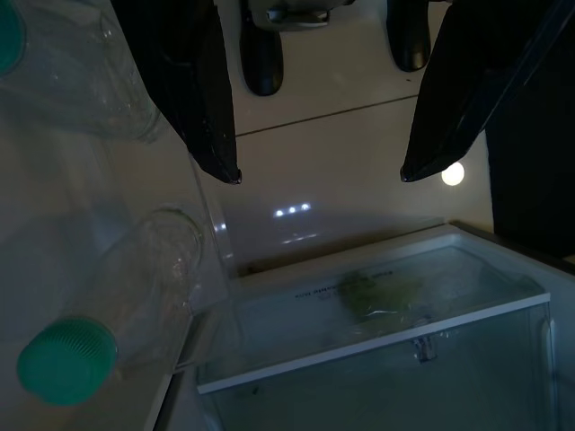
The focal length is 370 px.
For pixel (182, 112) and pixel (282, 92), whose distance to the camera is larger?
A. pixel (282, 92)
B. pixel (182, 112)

A

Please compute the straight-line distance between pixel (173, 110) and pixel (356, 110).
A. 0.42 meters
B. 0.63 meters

B

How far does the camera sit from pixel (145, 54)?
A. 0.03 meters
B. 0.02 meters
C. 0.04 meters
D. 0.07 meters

D

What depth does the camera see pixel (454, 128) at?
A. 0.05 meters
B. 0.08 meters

B

